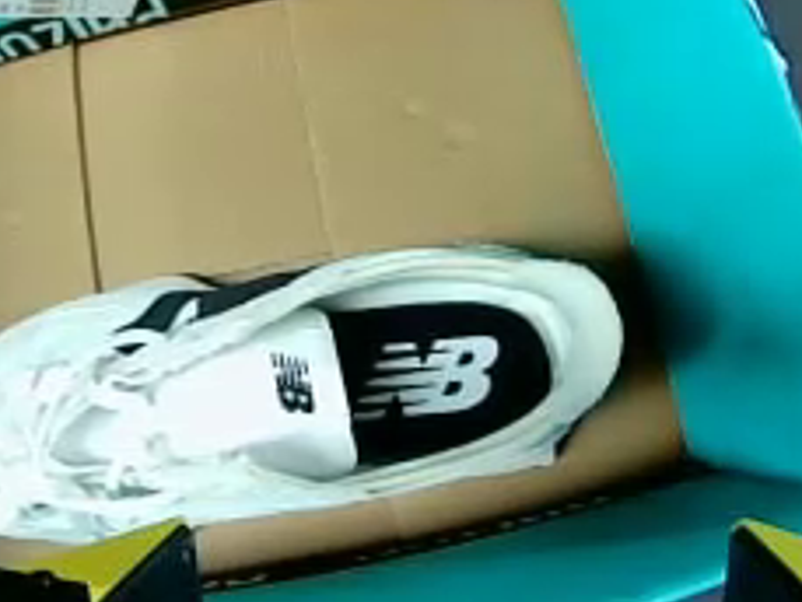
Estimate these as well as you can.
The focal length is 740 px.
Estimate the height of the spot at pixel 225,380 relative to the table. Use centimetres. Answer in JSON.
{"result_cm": 9.3}
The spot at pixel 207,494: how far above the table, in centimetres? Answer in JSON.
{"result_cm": 9.2}
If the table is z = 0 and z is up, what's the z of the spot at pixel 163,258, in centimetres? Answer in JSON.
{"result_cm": 0.0}
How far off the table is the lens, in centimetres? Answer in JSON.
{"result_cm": 33.5}
